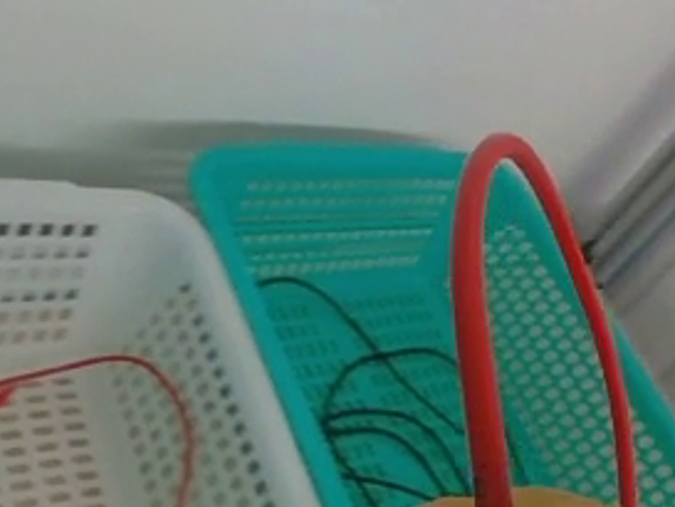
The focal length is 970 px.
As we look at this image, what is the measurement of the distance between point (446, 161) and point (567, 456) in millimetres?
217

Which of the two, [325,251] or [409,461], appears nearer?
[409,461]

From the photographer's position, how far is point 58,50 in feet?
1.83

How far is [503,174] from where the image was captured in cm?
69.7

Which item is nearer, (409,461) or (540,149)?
(409,461)

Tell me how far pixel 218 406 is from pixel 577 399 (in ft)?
0.88

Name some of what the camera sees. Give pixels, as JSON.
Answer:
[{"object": "red cable", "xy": [475, 315]}]

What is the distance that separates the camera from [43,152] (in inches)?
24.38

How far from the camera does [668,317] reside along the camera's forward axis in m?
0.86

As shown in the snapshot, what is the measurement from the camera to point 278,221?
0.63 meters

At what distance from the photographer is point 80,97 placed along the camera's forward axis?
0.59 meters

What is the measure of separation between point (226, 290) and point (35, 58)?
0.581ft

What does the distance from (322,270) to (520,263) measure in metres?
0.14

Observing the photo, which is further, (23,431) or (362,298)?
(362,298)

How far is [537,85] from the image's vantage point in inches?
29.68

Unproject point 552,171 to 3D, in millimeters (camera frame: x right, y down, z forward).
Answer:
(199, -75, 874)

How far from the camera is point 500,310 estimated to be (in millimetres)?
693

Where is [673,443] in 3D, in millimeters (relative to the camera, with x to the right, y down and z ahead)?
(210, 120, 588)
